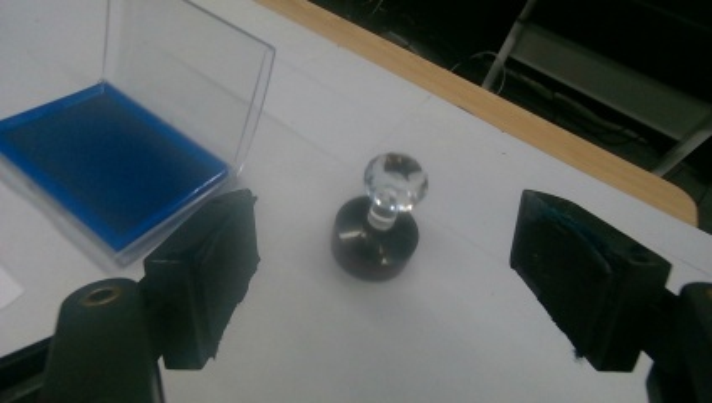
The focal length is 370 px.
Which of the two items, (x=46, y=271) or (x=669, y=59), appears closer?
(x=46, y=271)

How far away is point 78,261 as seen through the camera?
0.199 m

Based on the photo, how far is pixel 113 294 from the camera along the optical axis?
0.200 feet

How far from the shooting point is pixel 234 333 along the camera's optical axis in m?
0.190

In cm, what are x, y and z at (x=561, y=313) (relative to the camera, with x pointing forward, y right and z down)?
(8.1, 4.7, 2.5)

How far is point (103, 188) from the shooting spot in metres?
0.215

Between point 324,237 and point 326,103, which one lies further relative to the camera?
point 326,103

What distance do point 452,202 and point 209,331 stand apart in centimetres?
23.7

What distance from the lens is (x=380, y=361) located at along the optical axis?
19.6 cm

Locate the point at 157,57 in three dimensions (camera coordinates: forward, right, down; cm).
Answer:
(24.8, -13.5, -9.9)

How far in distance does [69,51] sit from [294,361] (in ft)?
1.073

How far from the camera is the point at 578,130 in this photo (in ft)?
5.432

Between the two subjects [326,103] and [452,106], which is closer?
[326,103]

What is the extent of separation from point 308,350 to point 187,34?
0.677 ft

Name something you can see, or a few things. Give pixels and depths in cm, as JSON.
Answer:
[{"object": "stamp", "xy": [375, 240], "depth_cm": 21.8}]

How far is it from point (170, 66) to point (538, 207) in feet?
0.820

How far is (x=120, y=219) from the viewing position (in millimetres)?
204

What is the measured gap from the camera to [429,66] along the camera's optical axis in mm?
452
